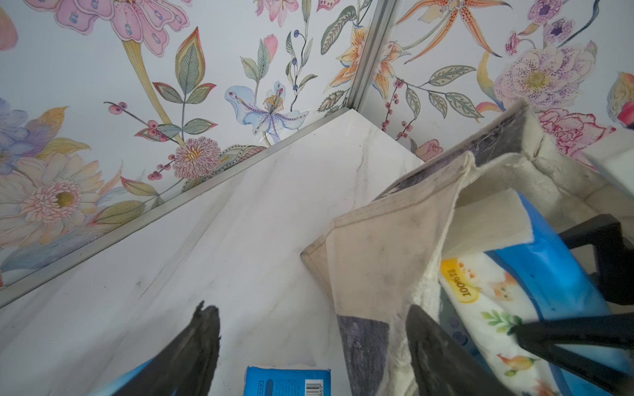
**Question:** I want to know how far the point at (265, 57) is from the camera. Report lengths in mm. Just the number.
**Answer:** 392

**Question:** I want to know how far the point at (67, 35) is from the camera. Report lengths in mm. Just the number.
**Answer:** 217

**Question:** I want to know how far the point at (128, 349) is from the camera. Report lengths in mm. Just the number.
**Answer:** 273

